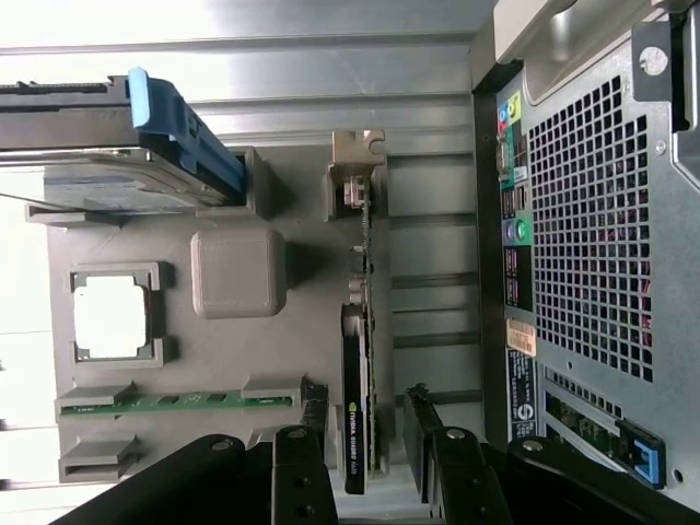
**What's the range from the camera to pixel (515, 46)? Roughly is fine.**
Its depth is about 21 centimeters.

**what is distance of the gpu seen at (359, 383) to the camera
Roughly is fine.**
I'd estimate 20 centimeters.

**Estimate, in the real 3D scene, the distance from the gpu seen at (359, 383) to the holder seen at (306, 317). Roughly is fine.**
It comes to 8 centimeters.

**What's the distance between pixel (39, 475) and pixel (515, 46)? Roughly is fine.**
The distance is about 39 centimeters.

